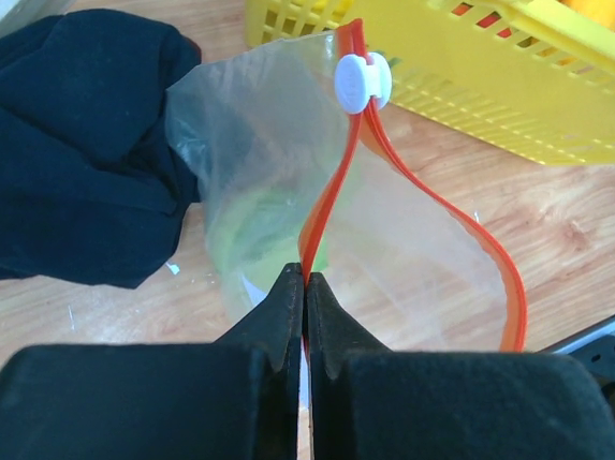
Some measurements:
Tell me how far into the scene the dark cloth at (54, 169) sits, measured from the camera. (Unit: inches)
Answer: Around 9.8 inches
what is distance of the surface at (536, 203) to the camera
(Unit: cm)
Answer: Around 49.7 centimeters
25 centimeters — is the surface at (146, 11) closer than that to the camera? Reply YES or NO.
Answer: NO
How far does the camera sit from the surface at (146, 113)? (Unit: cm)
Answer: Around 30.3 centimeters
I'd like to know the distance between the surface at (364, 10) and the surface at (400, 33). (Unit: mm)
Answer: Around 31 millimeters
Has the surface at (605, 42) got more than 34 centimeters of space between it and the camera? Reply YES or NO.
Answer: NO
